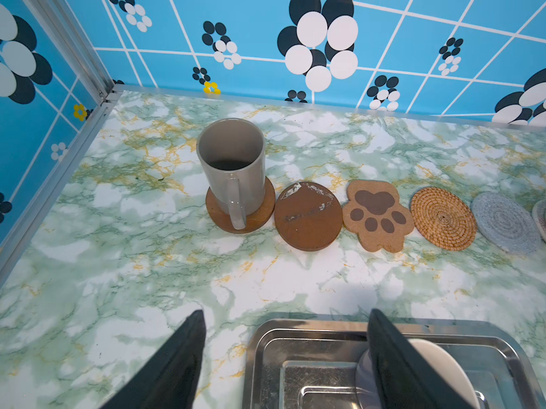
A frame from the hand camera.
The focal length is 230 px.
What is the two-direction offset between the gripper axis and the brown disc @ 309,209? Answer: Right by 42 mm, down by 102 mm.
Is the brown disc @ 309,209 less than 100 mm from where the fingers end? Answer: No.
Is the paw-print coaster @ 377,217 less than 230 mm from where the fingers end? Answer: No.
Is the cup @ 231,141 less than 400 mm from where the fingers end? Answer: Yes.
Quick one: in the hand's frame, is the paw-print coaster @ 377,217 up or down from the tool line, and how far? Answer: Down by 118 mm.
